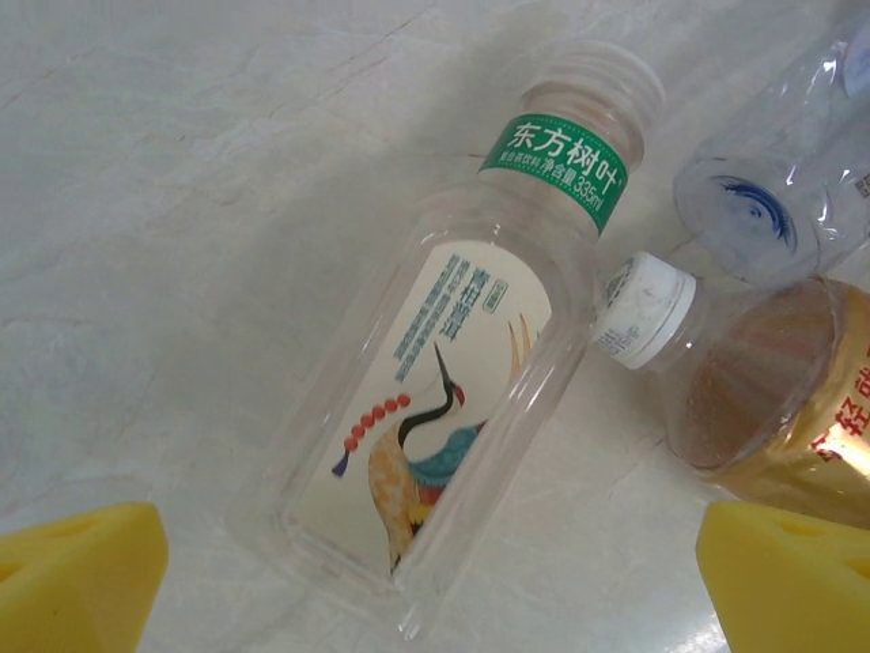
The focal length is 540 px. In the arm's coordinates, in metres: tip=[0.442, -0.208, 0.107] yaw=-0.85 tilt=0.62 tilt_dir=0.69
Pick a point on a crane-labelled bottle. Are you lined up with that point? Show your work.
Crane-labelled bottle: at (449, 395)
Going straight down, the gripper lands at: (429, 506)
Gap right in the image ≈ 0.004 m
Gap up in the image ≈ 0.024 m
Image right, in the arm's axes = (cos(yaw), sin(yaw)) = (cos(-0.85), sin(-0.85)) = (0.660, -0.751)
Image up, in the arm's axes = (-sin(yaw), cos(yaw)) = (0.751, 0.660)
Move = gap right × image right + gap up × image up = 0.004 × (0.660, -0.751) + 0.024 × (0.751, 0.660) = (0.021, 0.013) m
New position = tip + move = (0.442, -0.208) + (0.021, 0.013) = (0.463, -0.195) m
Distance to move = √(0.021² + 0.013²) = 0.025 m
Lined up (within 0.02 m)? 0.025 ≥ 0.02, so no
